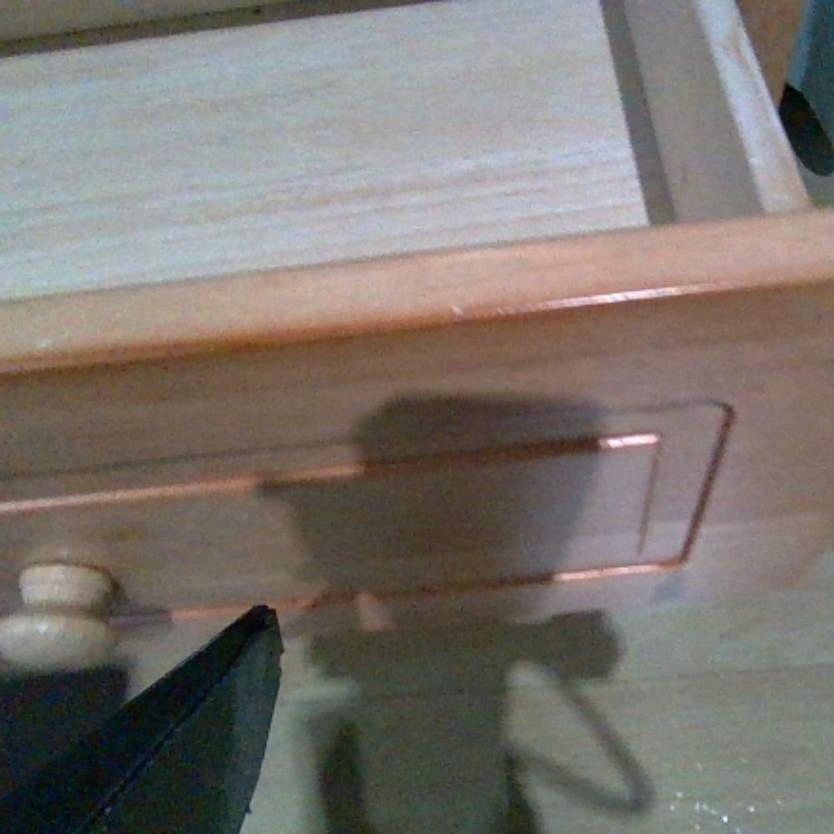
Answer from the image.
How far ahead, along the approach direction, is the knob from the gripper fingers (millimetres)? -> 49 millimetres
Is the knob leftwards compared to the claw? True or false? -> True
